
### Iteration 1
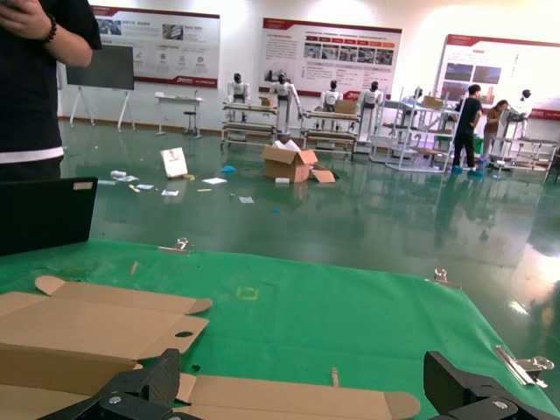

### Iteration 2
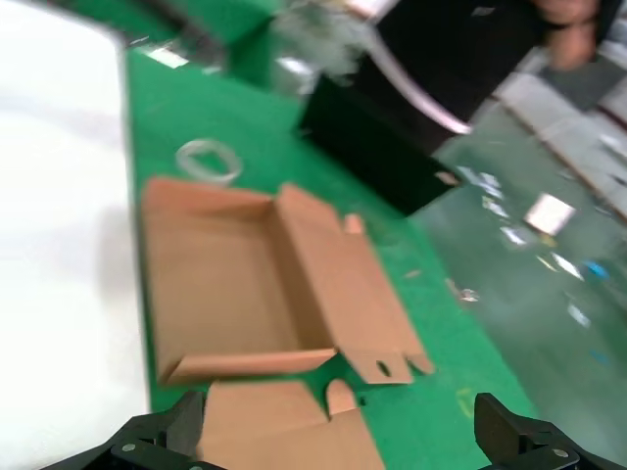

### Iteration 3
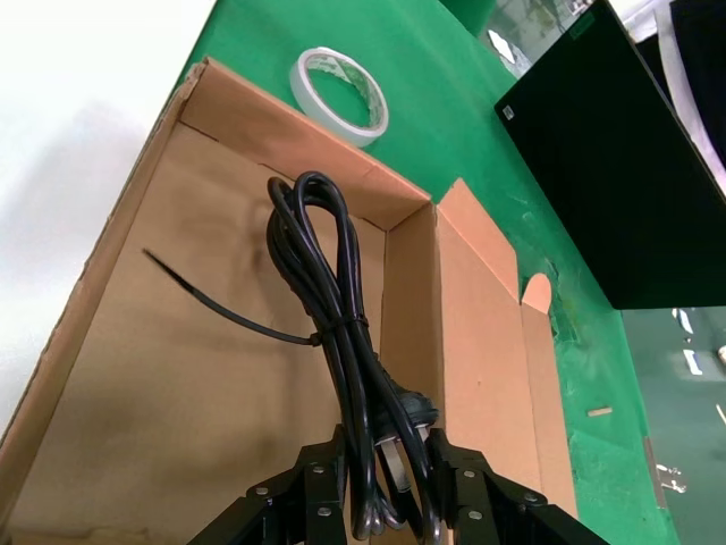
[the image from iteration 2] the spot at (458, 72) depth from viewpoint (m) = 1.0

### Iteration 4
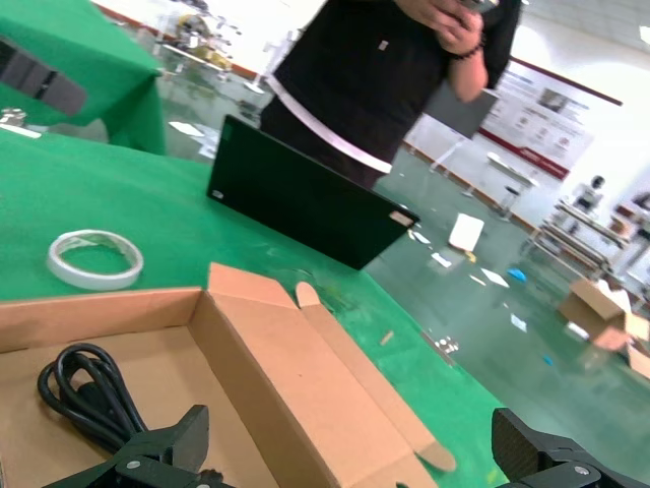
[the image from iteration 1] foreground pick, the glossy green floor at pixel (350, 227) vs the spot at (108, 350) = spot at (108, 350)
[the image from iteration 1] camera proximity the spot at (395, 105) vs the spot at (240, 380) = spot at (240, 380)
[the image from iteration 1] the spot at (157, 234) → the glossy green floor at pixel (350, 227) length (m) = 1.7
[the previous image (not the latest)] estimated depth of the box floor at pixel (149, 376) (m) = 0.2
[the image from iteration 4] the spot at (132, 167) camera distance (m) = 0.7
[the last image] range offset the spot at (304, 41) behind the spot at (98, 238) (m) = 0.6
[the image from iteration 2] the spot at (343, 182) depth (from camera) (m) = 0.8
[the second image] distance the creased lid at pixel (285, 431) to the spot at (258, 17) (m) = 1.4
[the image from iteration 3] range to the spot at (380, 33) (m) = 0.5
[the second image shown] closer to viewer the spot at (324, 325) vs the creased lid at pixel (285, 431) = creased lid at pixel (285, 431)
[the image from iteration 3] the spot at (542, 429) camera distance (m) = 0.4
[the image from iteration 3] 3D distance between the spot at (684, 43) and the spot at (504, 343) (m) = 0.8
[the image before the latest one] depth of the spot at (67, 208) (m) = 0.2
